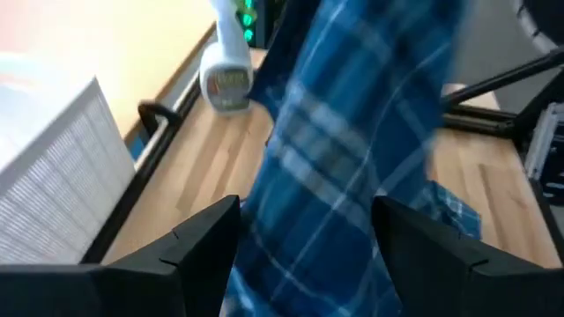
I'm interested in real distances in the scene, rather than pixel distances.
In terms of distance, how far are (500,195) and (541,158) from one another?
127 mm

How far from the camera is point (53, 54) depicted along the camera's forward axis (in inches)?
29.42

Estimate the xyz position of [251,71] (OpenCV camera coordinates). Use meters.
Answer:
(-0.065, -0.180, 0.574)

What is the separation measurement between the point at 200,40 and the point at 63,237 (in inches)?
25.61

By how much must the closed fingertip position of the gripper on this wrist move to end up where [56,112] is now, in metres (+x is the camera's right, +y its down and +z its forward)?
(-0.267, -0.074, 0.209)

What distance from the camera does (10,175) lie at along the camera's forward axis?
279 millimetres

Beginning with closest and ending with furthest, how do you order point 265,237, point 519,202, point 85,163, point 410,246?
1. point 410,246
2. point 265,237
3. point 85,163
4. point 519,202

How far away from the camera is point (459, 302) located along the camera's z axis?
2.39 inches

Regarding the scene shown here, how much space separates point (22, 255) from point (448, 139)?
746 millimetres

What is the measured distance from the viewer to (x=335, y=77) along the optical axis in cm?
9.5

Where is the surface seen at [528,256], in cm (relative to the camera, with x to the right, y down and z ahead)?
(41.2, 16.2, 47.6)

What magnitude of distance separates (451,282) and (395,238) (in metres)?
0.023

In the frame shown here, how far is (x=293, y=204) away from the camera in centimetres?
9.8

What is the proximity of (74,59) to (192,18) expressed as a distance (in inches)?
14.02

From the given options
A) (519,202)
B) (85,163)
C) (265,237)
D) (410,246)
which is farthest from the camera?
(519,202)

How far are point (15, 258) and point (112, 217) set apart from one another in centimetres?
15.7

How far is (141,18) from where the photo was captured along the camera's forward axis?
89.0cm

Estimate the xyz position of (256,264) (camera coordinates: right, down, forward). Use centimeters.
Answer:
(-1.0, 3.8, 10.4)

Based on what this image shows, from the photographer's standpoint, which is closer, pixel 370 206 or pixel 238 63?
pixel 370 206

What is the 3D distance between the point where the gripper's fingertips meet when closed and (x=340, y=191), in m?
0.018

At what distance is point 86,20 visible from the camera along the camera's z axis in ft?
2.822

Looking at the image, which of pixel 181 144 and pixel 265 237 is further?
pixel 181 144

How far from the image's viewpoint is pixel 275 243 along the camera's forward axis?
0.331 feet

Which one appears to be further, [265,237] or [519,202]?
[519,202]

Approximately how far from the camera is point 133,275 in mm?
40

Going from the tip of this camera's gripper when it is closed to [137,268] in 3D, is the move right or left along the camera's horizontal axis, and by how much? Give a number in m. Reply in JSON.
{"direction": "left", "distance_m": 0.039}

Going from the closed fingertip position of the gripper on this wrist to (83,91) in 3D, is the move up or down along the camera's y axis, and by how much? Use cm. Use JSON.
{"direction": "up", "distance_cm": 10.5}
